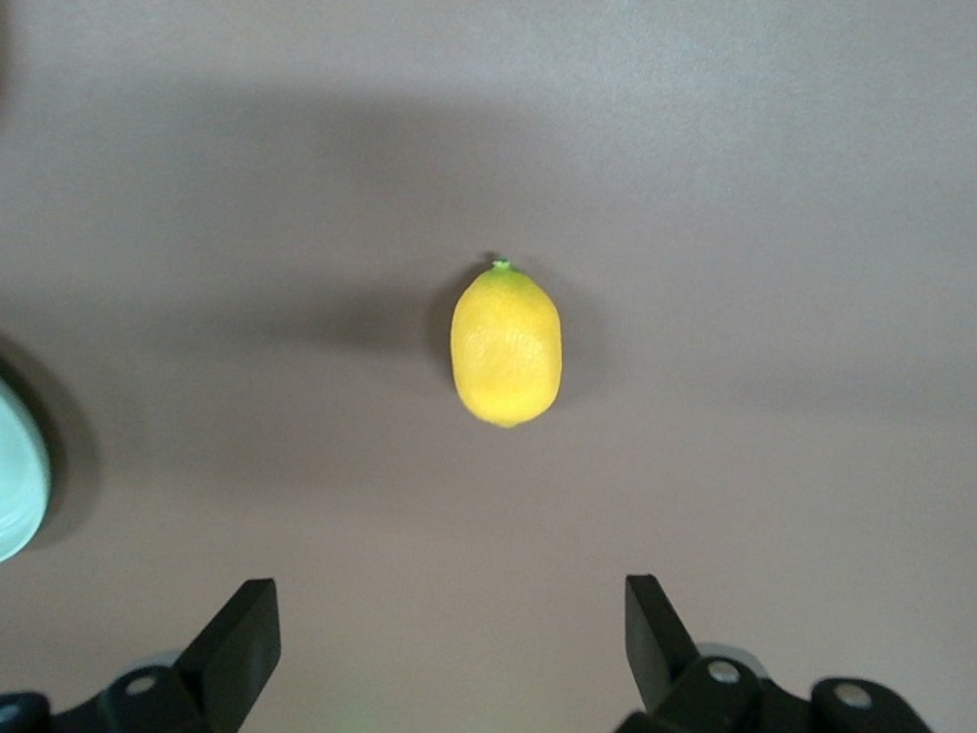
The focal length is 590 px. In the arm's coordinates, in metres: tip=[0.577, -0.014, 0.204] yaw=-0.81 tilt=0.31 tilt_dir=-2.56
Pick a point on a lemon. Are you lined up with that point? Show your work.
Lemon: pixel (504, 344)
Going straight down, the gripper lands at: (483, 368)
Error right in the picture ≈ 0.011 m
Error up in the picture ≈ 0.013 m
Picture right, in the arm's axes = (cos(yaw), sin(yaw)) = (cos(-0.81), sin(-0.81)) = (0.689, -0.724)
Picture up, in the arm's axes = (-sin(yaw), cos(yaw)) = (0.724, 0.689)
Move = error right × picture right + error up × picture up = 0.011 × (0.689, -0.724) + 0.013 × (0.724, 0.689) = (0.017, 0.001) m
Target = tip + move = (0.577, -0.014) + (0.017, 0.001) = (0.594, -0.013) m
Length of the move = √(0.017² + 0.001²) = 0.017 m
Lined up (within 0.02 m)? 0.017 < 0.02, so yes
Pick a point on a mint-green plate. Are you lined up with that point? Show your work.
Mint-green plate: pixel (19, 472)
Going straight down, the gripper lands at: (483, 368)
Error right in the picture ≈ -0.317 m
Error up in the picture ≈ -0.098 m
Picture right, in the arm's axes = (cos(yaw), sin(yaw)) = (cos(-0.81), sin(-0.81)) = (0.689, -0.724)
Picture up, in the arm's axes = (-sin(yaw), cos(yaw)) = (0.724, 0.689)
Move = error right × picture right + error up × picture up = -0.317 × (0.689, -0.724) + (-0.098) × (0.724, 0.689) = (-0.289, 0.162) m
Target = tip + move = (0.577, -0.014) + (-0.289, 0.162) = (0.288, 0.148) m
Length of the move = √((-0.289)² + 0.162²) = 0.331 m
Lined up (within 0.02 m)? 0.331 ≥ 0.02, so no
